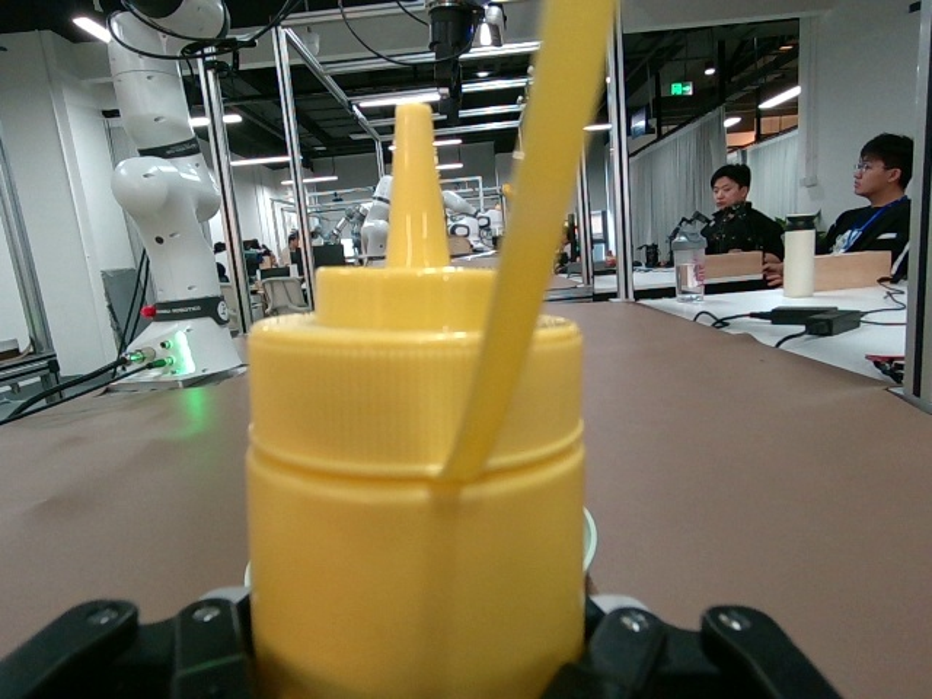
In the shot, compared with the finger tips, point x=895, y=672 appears lower.
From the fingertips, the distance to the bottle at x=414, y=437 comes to 10 centimeters.
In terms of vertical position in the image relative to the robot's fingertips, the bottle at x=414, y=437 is further up.
